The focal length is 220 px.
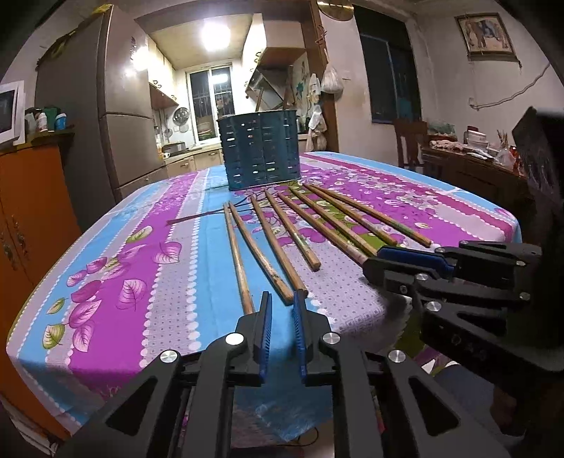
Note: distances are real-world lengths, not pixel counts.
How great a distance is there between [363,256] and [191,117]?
3.803 m

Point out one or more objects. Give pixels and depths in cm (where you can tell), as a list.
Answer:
- chair [410, 141]: 164.5 cm
- dark blue slotted utensil holder [260, 152]: 36.9 cm
- cluttered sideboard [476, 154]

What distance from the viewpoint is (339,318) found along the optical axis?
0.384 feet

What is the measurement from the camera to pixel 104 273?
0.183 meters

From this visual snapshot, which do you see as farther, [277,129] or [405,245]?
[277,129]

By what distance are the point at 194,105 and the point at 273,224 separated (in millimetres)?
3804

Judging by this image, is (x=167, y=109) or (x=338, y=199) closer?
(x=338, y=199)

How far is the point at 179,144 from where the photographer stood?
262.3cm

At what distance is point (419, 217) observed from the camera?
0.219 meters

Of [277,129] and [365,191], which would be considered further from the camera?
[277,129]

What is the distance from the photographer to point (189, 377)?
0.058m

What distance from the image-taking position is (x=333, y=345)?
0.072 m

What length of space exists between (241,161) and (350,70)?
5.484ft

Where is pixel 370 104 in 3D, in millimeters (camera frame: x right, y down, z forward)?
(758, -1153, 1473)

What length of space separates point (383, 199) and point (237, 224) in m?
0.200

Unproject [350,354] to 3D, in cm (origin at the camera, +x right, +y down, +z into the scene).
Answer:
(2.4, 4.0, 6.6)

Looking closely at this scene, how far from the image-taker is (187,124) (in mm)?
2957

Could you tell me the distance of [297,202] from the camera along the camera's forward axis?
29.7 centimetres
